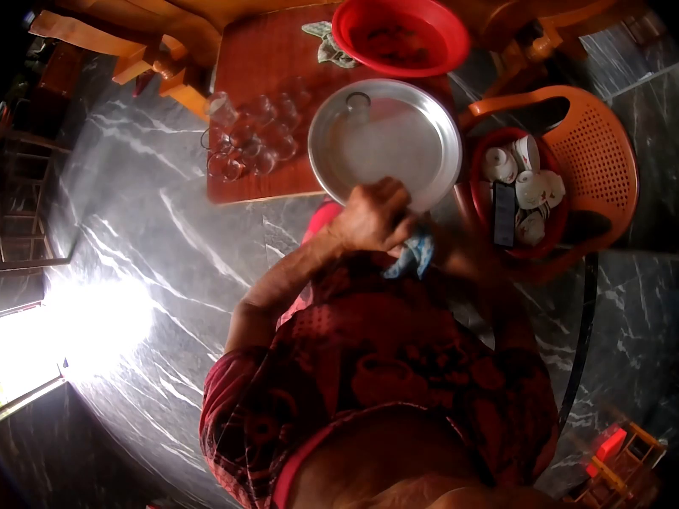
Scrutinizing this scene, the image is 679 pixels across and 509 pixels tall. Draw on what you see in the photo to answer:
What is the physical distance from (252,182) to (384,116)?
1.042 ft

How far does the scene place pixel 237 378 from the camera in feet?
0.78

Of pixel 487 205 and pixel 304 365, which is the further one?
pixel 487 205

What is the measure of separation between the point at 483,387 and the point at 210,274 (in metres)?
1.06

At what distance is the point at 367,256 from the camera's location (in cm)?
46.3

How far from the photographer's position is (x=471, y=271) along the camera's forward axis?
1.231ft

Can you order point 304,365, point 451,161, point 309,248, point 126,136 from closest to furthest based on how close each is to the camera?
point 304,365 → point 309,248 → point 451,161 → point 126,136

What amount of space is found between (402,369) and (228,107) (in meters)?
0.60

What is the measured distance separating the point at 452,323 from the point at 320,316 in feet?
0.57

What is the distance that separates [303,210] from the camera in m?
1.03

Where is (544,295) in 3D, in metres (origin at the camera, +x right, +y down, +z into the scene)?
(1.007, 0.204, 0.983)

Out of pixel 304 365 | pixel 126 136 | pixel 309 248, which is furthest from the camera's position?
pixel 126 136

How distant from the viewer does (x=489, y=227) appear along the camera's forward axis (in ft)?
1.84

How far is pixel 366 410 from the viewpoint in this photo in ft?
0.58

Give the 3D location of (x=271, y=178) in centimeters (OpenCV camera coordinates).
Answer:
(-14.5, -16.1, 52.6)

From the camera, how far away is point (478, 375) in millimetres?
228

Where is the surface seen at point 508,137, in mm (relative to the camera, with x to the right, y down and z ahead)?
(466, -326, 559)

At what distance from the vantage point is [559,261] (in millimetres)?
516

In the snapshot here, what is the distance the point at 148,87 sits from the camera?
1.02 metres

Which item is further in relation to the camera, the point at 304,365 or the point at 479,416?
the point at 304,365

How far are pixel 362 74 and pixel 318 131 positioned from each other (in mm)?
194

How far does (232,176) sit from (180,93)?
52.3 centimetres

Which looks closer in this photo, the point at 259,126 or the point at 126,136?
the point at 259,126
